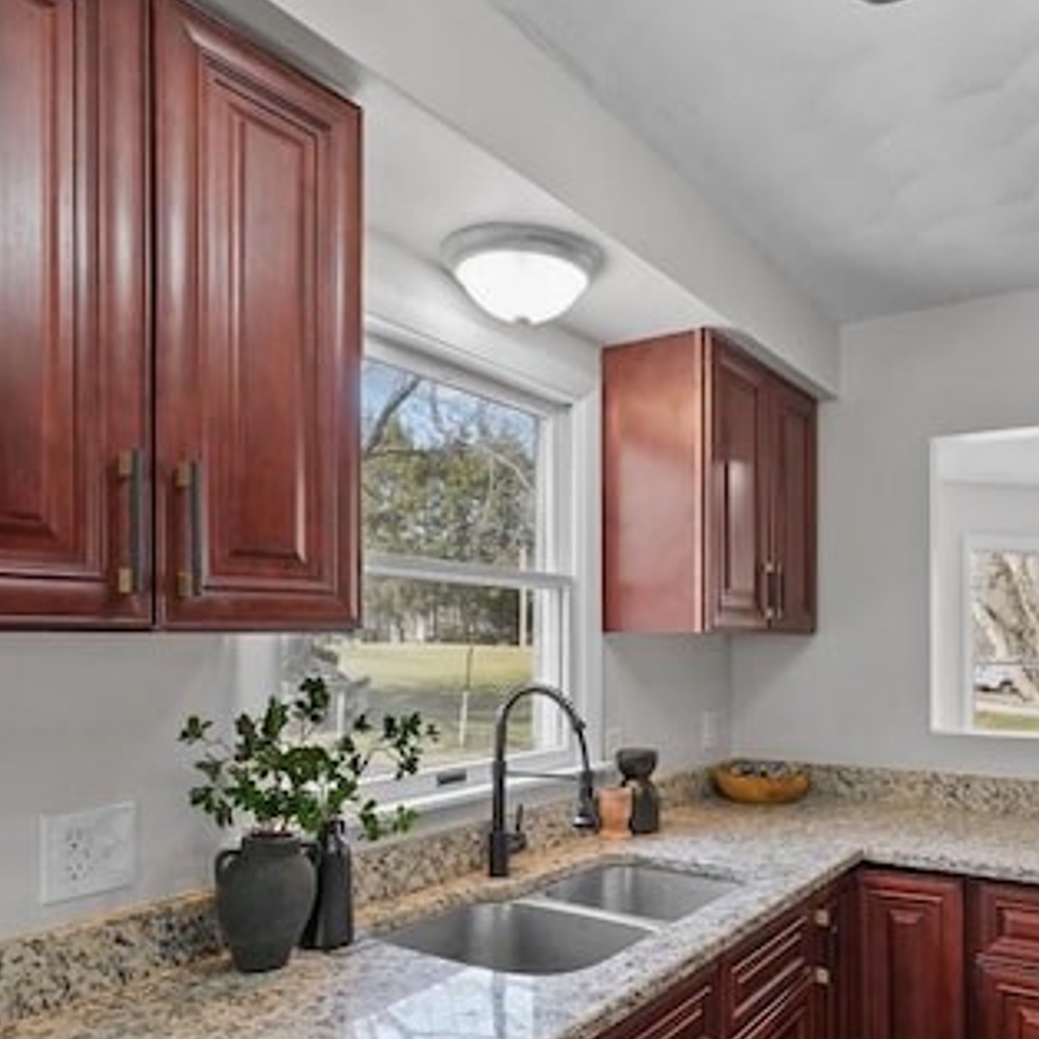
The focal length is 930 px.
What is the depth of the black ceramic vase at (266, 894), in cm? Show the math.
Edge pixels: (265, 831), (265, 972)
True span ≈ 21.3 cm
Apparent span = 972 - 831 = 141 px
Distance = focal length · true span / apparent span = 930 · 21.3 / 141 = 140.5 cm
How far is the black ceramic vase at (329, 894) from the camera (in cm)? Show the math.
Edge pixels: (341, 821), (326, 952)
True span ≈ 21.7 cm
Apparent span = √((341 - 326)² + (952 - 821)²) = 132 px
Distance = focal length · true span / apparent span = 930 · 21.7 / 132 = 152.9 cm
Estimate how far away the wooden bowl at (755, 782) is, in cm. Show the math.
Edge pixels: (712, 781), (812, 784)
True span ≈ 30.9 cm
Apparent span = √((812 - 712)² + (784 - 781)²) = 100 px
Distance = focal length · true span / apparent span = 930 · 30.9 / 100 = 287.4 cm
